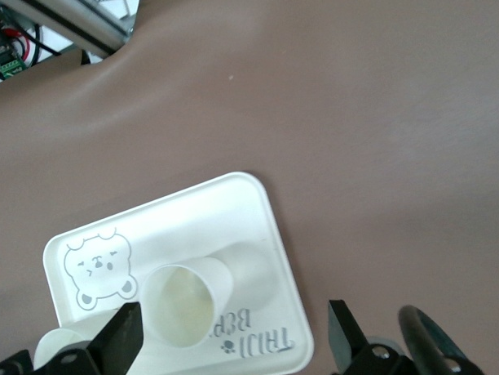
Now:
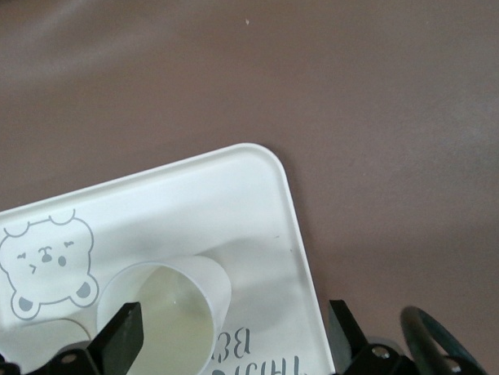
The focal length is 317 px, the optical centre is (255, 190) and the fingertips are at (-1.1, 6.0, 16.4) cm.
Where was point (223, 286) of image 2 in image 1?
[225, 279]
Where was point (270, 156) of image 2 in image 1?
[253, 181]
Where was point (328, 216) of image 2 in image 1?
[300, 221]
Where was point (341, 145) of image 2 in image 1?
[306, 167]
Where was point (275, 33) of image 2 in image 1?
[253, 85]
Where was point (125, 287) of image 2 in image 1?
[155, 283]
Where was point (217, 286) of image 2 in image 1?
[220, 279]
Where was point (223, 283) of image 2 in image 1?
[226, 276]
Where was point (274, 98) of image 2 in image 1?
[255, 135]
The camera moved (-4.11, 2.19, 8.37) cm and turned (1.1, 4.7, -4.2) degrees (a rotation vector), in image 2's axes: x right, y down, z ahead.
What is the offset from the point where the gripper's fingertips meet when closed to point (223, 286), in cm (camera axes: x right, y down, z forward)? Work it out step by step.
Match in image 1: (225, 279)
Lens distortion: small
With the camera's turn undone = (225, 279) rotated by (-1.1, -4.7, 4.2) degrees = (191, 283)
Shift in x = 191 - 223 = -32 px
Pixels from centre = 191 - 255 = -64 px
Depth = (focal length * move right - pixels from centre * move ahead) / shift = (317 * (-4.11) - (-64) * 8.37) / (-32) = (-1302.87 - (-535.68)) / (-32) = -767.19 / (-32) = 24.0 cm
Right of the camera = (x - centre x) * depth / focal length = (223 - 255) * 24.0 / 317 = -2.4 cm
Down from the camera = (y - centre y) * depth / focal length = (286 - 190) * 24.0 / 317 = 7.3 cm
From the fingertips = (right, down, depth) - fingertips = (-2.4, 7.3, 24.0) - (-1.1, 6.0, 16.4) = (-1.3, 1.3, 7.6) cm
Between the fingers? no
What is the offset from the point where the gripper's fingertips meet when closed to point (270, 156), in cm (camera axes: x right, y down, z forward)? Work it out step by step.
Match in image 1: (253, 181)
Lens distortion: small
With the camera's turn undone = (253, 181) rotated by (-1.1, -4.7, 4.2) degrees = (227, 186)
Shift in x = 227 - 270 = -43 px
Pixels from centre = 227 - 255 = -28 px
Depth = (focal length * move right - pixels from centre * move ahead) / shift = (317 * (-4.11) - (-28) * 8.37) / (-43) = (-1302.87 - (-234.36)) / (-43) = -1068.51 / (-43) = 24.8 cm
Right of the camera = (x - centre x) * depth / focal length = (270 - 255) * 24.8 / 317 = 1.2 cm
Down from the camera = (y - centre y) * depth / focal length = (156 - 190) * 24.8 / 317 = -2.7 cm
From the fingertips = (right, down, depth) - fingertips = (1.2, -2.7, 24.8) - (-1.1, 6.0, 16.4) = (2.3, -8.7, 8.4) cm
Between the fingers? no
